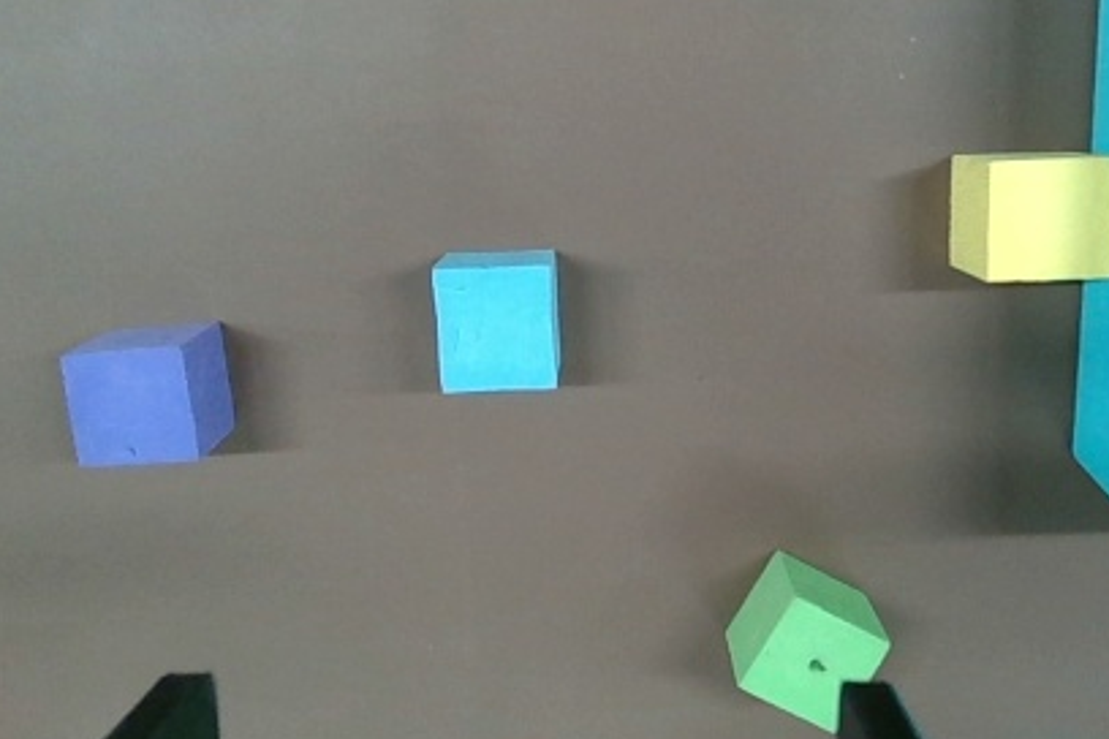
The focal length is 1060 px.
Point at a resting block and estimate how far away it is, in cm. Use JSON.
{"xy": [803, 637], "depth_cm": 55.4}
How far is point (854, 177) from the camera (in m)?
0.563
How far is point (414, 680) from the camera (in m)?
0.622
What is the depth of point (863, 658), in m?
0.557
